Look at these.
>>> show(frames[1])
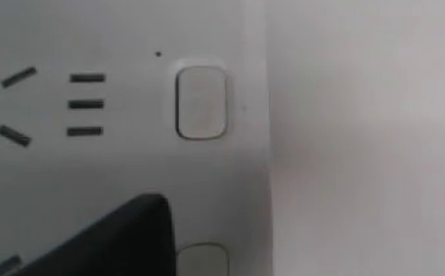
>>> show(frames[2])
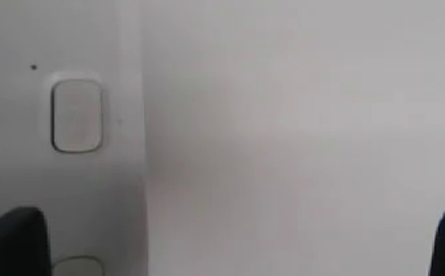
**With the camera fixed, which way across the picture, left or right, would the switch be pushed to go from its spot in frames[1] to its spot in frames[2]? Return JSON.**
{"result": "left"}

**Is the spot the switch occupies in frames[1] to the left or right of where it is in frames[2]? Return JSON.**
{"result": "right"}

